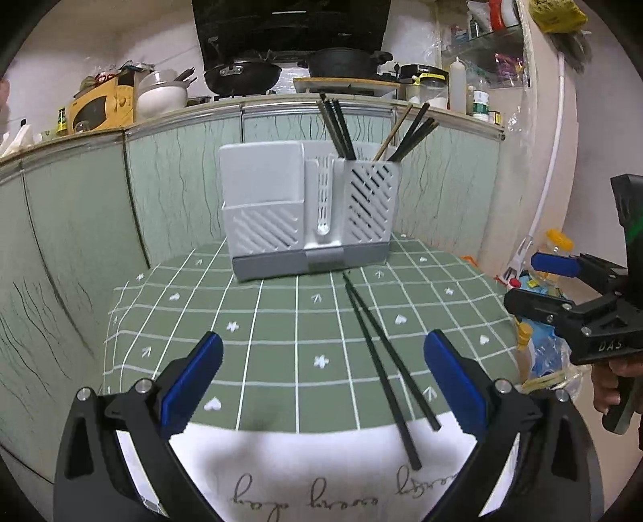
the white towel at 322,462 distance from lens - 14.1 cm
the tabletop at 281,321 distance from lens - 27.4 cm
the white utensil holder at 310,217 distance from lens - 32.4 cm
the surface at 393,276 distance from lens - 36.2 cm
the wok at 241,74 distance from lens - 66.7 cm
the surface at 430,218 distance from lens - 78.0 cm
